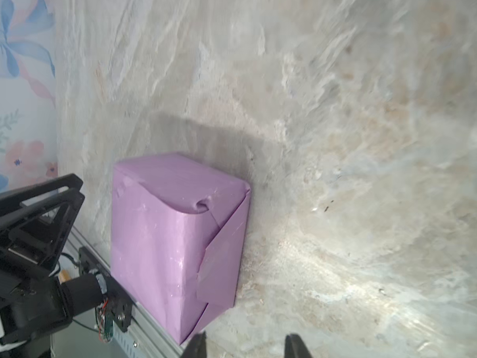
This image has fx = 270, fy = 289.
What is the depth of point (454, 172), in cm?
16.8
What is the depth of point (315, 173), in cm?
22.6
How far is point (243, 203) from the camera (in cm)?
25.6
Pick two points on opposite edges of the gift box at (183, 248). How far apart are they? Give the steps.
True size ≈ 14.6 cm
Opposite edges: (111, 245), (241, 251)
Size in pixels = √((241 − 111)² + (251 − 245)²) = 130 px
